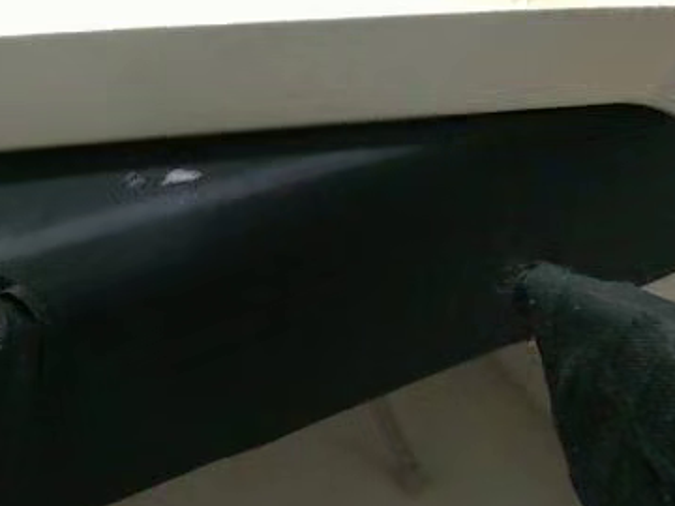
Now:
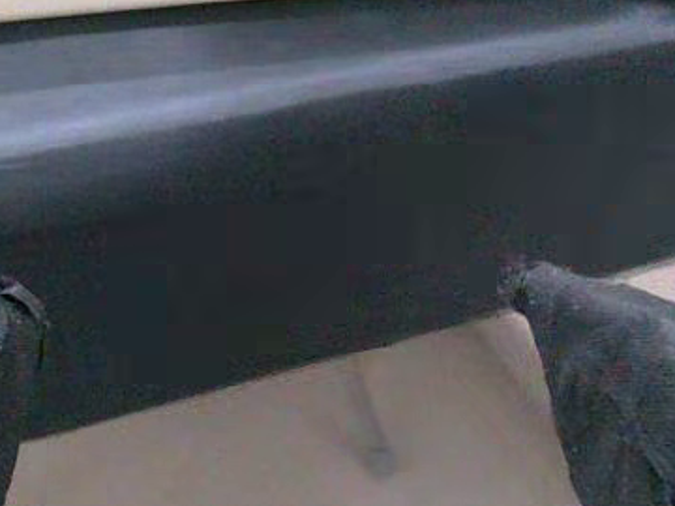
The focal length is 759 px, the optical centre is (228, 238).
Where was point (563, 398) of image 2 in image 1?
on the gripper
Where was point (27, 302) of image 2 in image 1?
on the gripper
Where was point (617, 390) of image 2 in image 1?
on the gripper
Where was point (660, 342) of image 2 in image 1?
on the gripper
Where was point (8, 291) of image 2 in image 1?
on the gripper
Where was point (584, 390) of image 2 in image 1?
on the gripper
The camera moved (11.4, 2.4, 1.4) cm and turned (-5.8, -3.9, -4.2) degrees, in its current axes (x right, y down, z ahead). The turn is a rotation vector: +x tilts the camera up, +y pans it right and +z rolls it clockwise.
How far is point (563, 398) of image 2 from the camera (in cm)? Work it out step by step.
Same point in image 1: it moves with the camera, so can't triangulate
Depth ≈ 9.2 cm
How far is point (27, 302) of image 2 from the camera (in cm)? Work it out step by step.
Same point in image 1: it moves with the camera, so can't triangulate
Depth ≈ 9.9 cm
